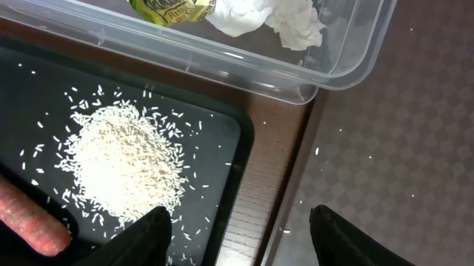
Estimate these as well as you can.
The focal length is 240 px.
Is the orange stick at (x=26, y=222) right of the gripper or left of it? The answer is left.
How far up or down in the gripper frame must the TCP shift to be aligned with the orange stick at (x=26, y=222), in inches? Go 3.5 in down.
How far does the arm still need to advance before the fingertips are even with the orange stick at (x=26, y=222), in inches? Something like 3.2 in.
